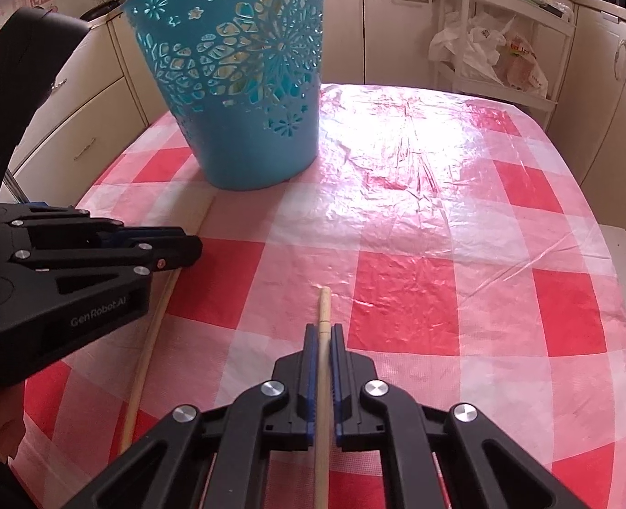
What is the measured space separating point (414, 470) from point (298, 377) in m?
0.049

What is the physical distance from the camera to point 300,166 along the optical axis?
0.671 feet

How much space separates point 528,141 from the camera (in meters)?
0.215

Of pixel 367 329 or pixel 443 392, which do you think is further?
pixel 367 329

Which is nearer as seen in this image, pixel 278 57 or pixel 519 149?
pixel 278 57

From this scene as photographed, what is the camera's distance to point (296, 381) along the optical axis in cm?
8.3

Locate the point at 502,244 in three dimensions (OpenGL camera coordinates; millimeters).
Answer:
(119, 7, -149)

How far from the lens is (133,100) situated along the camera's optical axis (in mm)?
1079

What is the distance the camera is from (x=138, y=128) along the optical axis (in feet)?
3.853

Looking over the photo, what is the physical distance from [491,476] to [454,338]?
0.089m

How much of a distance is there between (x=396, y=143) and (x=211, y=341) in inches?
8.14

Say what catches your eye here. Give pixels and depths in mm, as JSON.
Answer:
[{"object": "teal cut-out plastic basket", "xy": [249, 109], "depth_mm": 149}, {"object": "red-and-white checked tablecloth", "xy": [460, 214], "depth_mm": 167}]

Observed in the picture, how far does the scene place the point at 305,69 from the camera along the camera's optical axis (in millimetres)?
149

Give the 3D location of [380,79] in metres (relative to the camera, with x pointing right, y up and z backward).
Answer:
(0.242, 0.648, -0.872)

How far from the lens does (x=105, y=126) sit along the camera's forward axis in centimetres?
96.2

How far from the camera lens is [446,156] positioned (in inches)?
8.11

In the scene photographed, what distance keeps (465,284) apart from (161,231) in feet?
0.580

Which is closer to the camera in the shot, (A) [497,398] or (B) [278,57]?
(A) [497,398]
